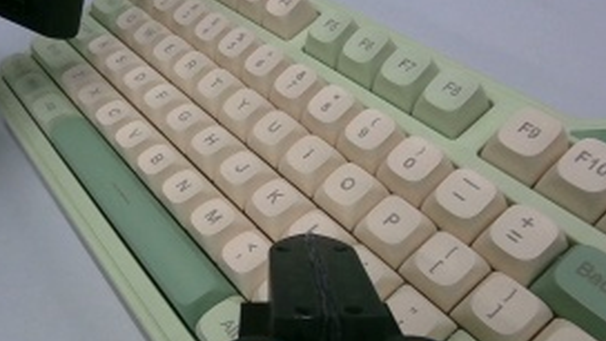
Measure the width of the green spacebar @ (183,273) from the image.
0.7 in
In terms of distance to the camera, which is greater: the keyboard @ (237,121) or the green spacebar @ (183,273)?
the keyboard
